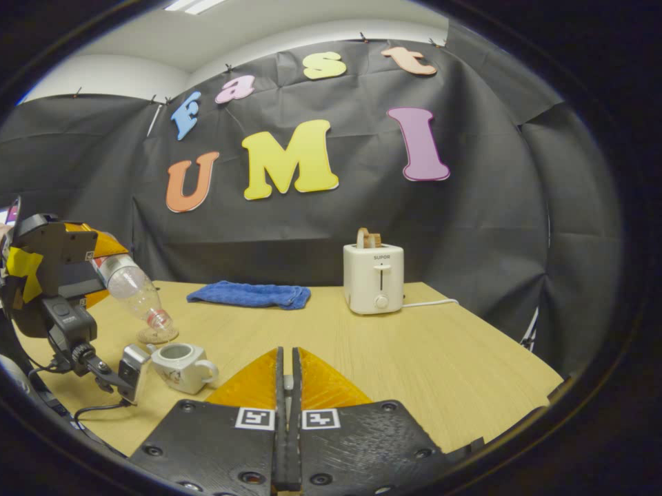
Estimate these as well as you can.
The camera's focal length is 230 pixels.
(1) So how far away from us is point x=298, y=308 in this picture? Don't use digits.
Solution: Fifty-three centimetres.
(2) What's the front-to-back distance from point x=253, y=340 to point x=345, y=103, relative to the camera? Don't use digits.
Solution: Thirty centimetres.
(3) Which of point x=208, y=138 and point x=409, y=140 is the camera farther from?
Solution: Point x=208, y=138.
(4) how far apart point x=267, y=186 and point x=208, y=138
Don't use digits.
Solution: Forty-eight centimetres.
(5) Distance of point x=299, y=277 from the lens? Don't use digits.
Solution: Seventy-two centimetres.
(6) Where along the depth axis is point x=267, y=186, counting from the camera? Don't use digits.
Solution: Seventy-three centimetres.
